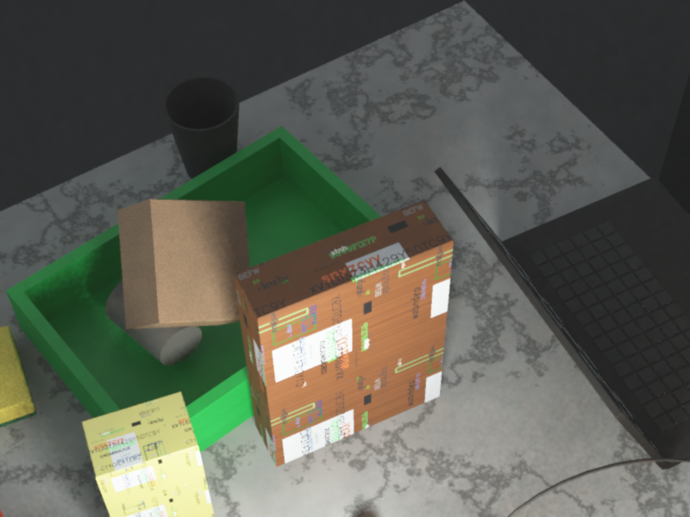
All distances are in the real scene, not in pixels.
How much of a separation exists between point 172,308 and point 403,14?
1699 mm

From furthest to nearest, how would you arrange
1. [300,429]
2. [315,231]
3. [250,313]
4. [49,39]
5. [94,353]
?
[49,39]
[315,231]
[94,353]
[300,429]
[250,313]

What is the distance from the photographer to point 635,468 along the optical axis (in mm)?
1283

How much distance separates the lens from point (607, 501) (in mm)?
1260

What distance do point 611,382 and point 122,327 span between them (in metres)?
0.537

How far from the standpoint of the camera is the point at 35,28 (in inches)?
109.55

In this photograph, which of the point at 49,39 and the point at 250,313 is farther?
the point at 49,39

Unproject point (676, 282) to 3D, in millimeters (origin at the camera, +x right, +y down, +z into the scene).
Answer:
(380, 27, 1411)

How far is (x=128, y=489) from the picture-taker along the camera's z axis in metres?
1.139

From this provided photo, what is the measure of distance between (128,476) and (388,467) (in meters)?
0.295

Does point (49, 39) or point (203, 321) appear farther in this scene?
point (49, 39)

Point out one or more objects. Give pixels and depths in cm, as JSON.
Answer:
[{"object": "cup", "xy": [203, 112], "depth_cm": 151.9}]

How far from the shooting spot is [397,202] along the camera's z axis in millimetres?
1504

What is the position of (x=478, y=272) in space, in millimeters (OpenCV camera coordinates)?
(156, 17, 1439)

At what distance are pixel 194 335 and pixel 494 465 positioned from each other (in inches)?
13.79

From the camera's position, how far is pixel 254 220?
148.7cm

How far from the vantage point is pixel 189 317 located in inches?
49.05

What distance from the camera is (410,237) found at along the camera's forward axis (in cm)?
112.2
